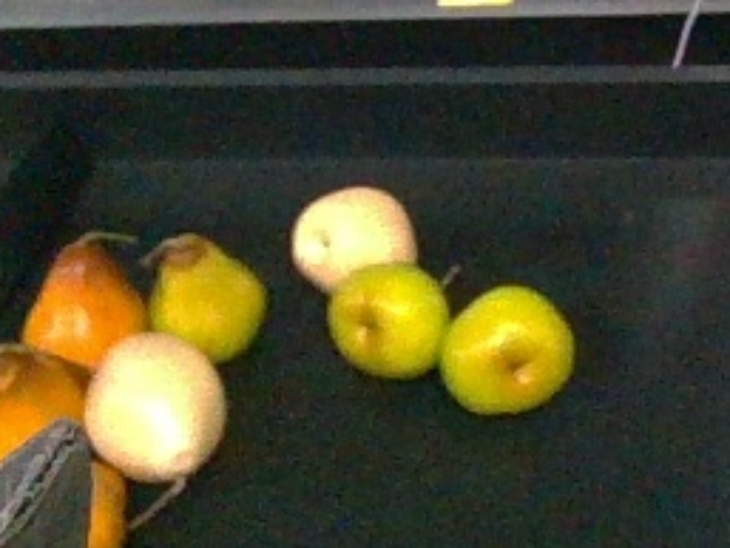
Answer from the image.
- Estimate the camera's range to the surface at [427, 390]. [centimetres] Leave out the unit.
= 69.9
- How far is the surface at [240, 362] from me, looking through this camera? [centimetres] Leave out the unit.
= 73.3
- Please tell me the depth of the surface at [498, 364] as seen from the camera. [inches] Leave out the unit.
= 25.9
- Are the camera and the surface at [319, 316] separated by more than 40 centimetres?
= yep
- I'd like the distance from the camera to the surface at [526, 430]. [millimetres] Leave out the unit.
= 666
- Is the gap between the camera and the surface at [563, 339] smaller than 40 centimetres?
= nope
